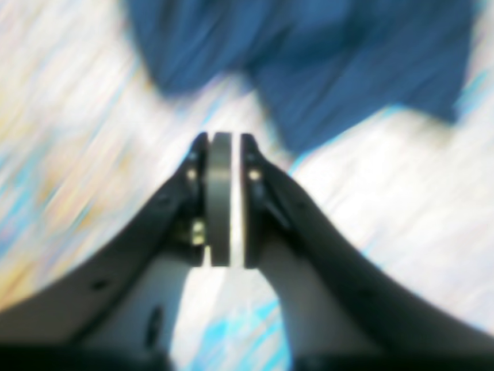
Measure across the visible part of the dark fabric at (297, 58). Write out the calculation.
Actual size ≈ 29.2 cm
Opposite edges: (144, 58), (467, 58)
Size in the image = 467 − 144 = 323 px
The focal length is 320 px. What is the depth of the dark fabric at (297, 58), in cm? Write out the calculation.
Distance from the camera = focal length × actual size ÷ size in the image = 320 × 29.2 ÷ 323 = 28.9 cm
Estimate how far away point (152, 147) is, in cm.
25.2
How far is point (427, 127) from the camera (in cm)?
26.5
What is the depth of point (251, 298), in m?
0.22
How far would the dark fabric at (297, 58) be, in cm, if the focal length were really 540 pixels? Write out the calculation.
Distance from the camera = focal length × actual size ÷ size in the image = 540 × 29.2 ÷ 323 = 48.8 cm
